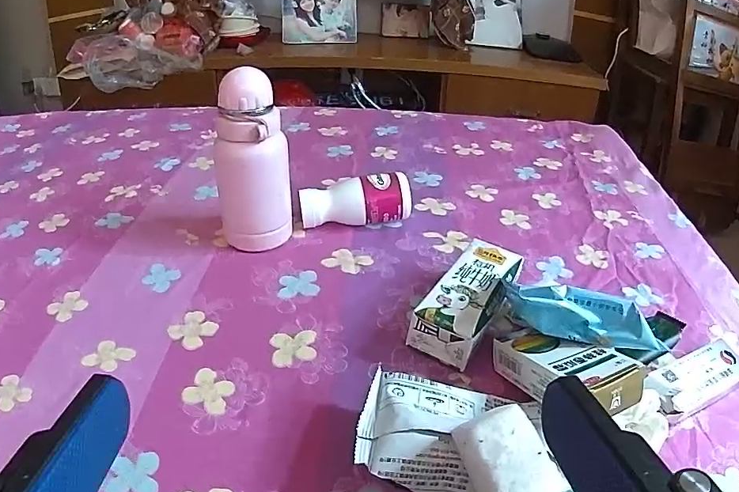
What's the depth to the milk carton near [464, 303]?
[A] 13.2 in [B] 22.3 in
A
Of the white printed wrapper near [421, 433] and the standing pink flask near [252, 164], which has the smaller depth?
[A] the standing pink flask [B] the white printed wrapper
B
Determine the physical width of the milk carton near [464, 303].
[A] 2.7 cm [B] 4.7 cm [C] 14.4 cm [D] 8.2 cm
B
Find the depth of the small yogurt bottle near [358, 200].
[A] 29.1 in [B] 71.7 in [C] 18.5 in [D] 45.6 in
C
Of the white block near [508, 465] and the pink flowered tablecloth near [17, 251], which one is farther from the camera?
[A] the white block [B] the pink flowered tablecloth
B
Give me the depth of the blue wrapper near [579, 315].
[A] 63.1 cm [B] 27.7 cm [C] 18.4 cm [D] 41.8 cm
B
